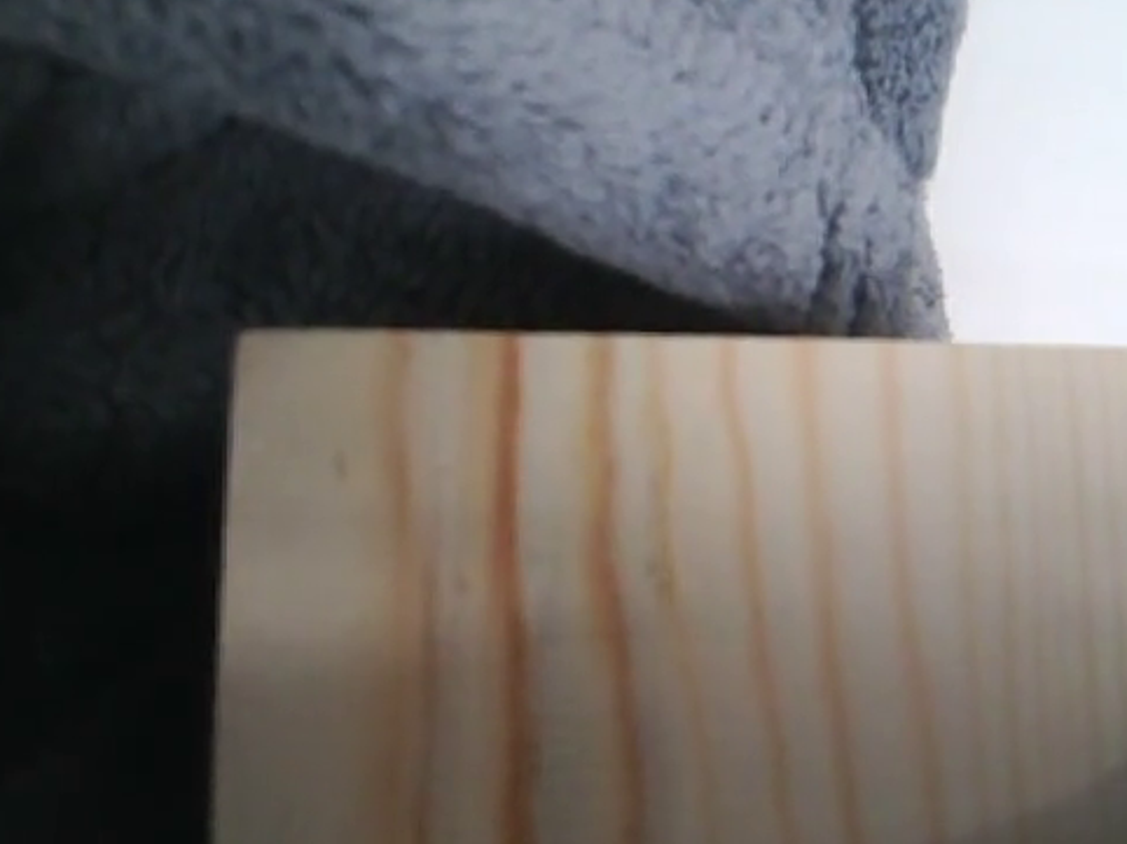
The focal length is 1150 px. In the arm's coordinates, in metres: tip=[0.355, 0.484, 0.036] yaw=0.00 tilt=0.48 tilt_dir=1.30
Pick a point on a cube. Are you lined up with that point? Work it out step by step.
Cube: pixel (714, 667)
Where the gripper would land: (691, 731)
Gap right in the picture ≈ -0.005 m, after correcting for the viewing angle (in raw pixels, the point is right of the landing spot)
Gap up in the picture ≈ 0.011 m
Picture right, in the arm's axes = (cos(yaw), sin(yaw)) = (cos(0.00), sin(0.00)) = (1.000, 0.000)
Picture up, in the arm's axes = (-sin(yaw), cos(yaw)) = (0.000, 1.000)
Move = gap right · picture right + gap up · picture up = -0.005 · (1.000, 0.000) + 0.011 · (0.000, 1.000) = (-0.005, 0.011) m
Target = tip + move = (0.355, 0.484) + (-0.005, 0.011) = (0.350, 0.495) m
Distance to move = √((-0.005)² + 0.011²) = 0.012 m
Lined up (within 0.02 m)? 0.012 < 0.02, so yes
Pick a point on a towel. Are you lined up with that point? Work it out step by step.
Towel: pixel (515, 82)
Where the gripper would land: (691, 731)
Gap right in the picture ≈ -0.021 m
Gap up in the picture ≈ 0.054 m
Picture right, in the arm's axes = (cos(yaw), sin(yaw)) = (cos(0.00), sin(0.00)) = (1.000, 0.000)
Picture up, in the arm's axes = (-sin(yaw), cos(yaw)) = (0.000, 1.000)
Move = gap right · picture right + gap up · picture up = -0.021 · (1.000, 0.000) + 0.054 · (0.000, 1.000) = (-0.021, 0.054) m
Target = tip + move = (0.355, 0.484) + (-0.021, 0.054) = (0.334, 0.538) m
Distance to move = √((-0.021)² + 0.054²) = 0.058 m
Lined up (within 0.02 m)? 0.058 ≥ 0.02, so no
